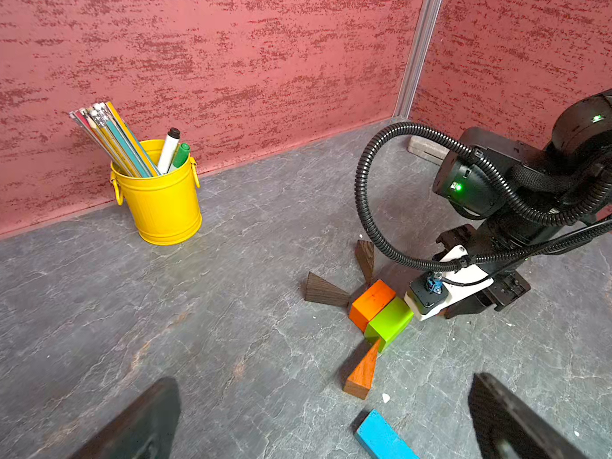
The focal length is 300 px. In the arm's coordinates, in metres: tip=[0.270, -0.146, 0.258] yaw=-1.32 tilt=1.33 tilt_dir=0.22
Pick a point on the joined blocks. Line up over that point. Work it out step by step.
Joined blocks: at (385, 316)
Spot straight below the gripper: below the image
Gap right in the image ≈ 0.100 m
Gap up in the image ≈ 0.173 m
Image right, in the arm's axes = (cos(yaw), sin(yaw)) = (cos(-1.32), sin(-1.32)) = (0.248, -0.969)
Image up, in the arm's axes = (-sin(yaw), cos(yaw)) = (0.969, 0.248)
Move = gap right × image right + gap up × image up = 0.100 × (0.248, -0.969) + 0.173 × (0.969, 0.248) = (0.192, -0.054) m
New position = tip + move = (0.270, -0.146) + (0.192, -0.054) = (0.462, -0.200) m
Length of the move = √(0.192² + (-0.054)²) = 0.199 m
Lined up already (within 0.02 m)? 0.199 ≥ 0.02, so no
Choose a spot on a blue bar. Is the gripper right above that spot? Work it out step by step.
Blue bar: at (397, 453)
Spot straight below the gripper: below the image
Gap right in the image ≈ 0.095 m
Gap up in the image ≈ 0.042 m
Image right, in the arm's axes = (cos(yaw), sin(yaw)) = (cos(-1.32), sin(-1.32)) = (0.248, -0.969)
Image up, in the arm's axes = (-sin(yaw), cos(yaw)) = (0.969, 0.248)
Move = gap right × image right + gap up × image up = 0.095 × (0.248, -0.969) + 0.042 × (0.969, 0.248) = (0.064, -0.082) m
New position = tip + move = (0.270, -0.146) + (0.064, -0.082) = (0.334, -0.228) m
Length of the move = √(0.064² + (-0.082)²) = 0.104 m
Lined up (within 0.02 m)? 0.104 ≥ 0.02, so no
